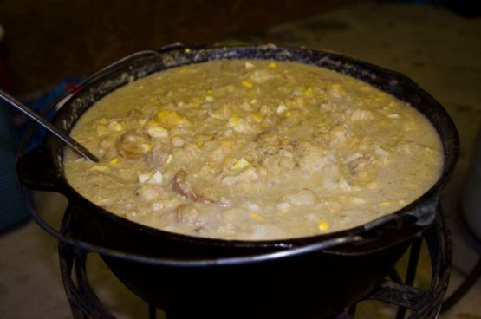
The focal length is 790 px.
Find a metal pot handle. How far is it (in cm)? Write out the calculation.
Position in the image: (176, 262)
Opposite edges: (33, 218), (358, 241)
Size in pixels = √((358 - 33)² + (241 - 218)²) = 326 px
Physical size ≈ 26.2 cm
Distance = focal length × physical size / size in pixels = 790 × 26.2 / 326 = 63.5 cm
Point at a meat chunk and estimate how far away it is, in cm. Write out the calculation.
Position in the image: (133, 145)
Opposite edges: (116, 145), (150, 145)
Size in pixels = 150 - 116 = 34 px
Physical size ≈ 3.4 cm
Distance = focal length × physical size / size in pixels = 790 × 3.4 / 34 = 79.0 cm
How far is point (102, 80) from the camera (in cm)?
89.9
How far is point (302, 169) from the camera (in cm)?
76.1
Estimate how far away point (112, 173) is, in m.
0.773
